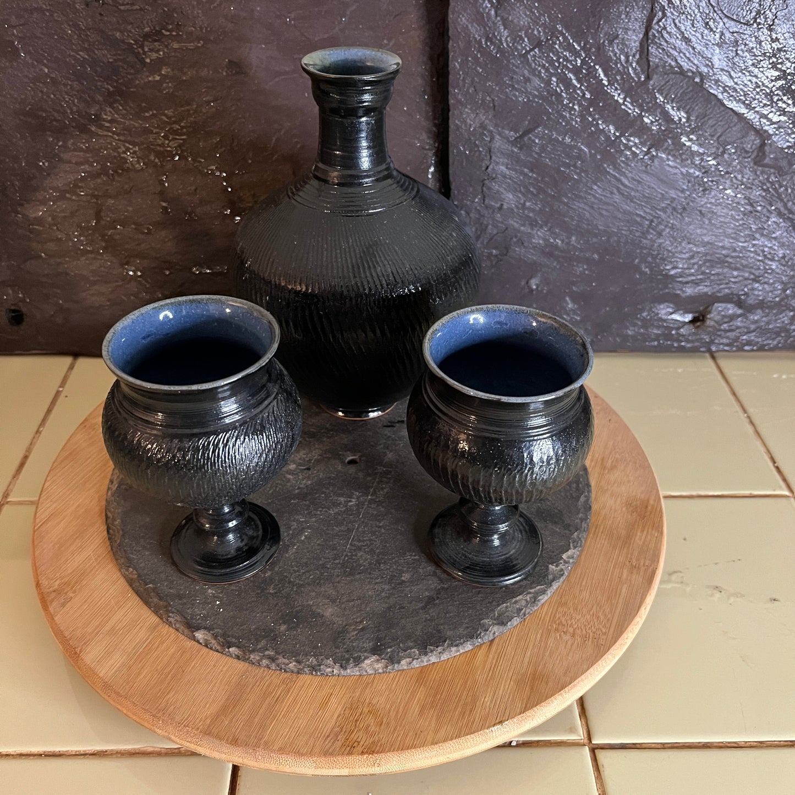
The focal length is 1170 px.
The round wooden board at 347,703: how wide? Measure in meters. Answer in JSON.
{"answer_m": 0.304}
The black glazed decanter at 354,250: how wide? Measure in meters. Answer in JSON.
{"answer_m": 0.141}
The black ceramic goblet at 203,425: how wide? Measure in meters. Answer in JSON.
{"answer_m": 0.104}
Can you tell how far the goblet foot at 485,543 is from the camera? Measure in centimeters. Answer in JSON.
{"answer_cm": 67.1}
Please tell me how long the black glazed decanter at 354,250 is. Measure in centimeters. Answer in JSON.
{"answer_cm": 21.8}
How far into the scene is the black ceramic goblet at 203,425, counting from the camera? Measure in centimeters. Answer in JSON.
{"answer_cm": 59.4}
